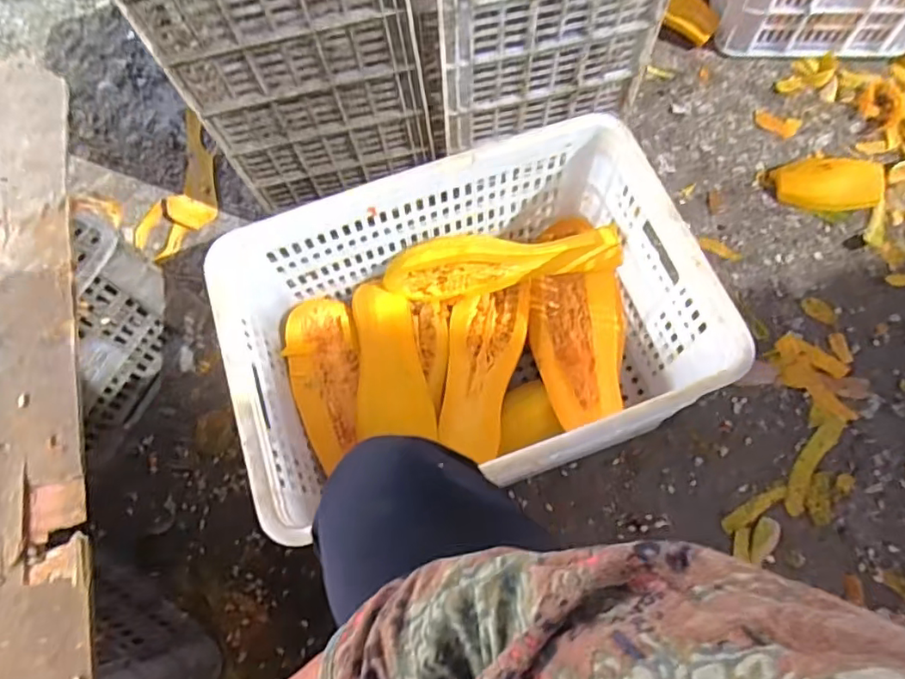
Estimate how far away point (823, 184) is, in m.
0.920
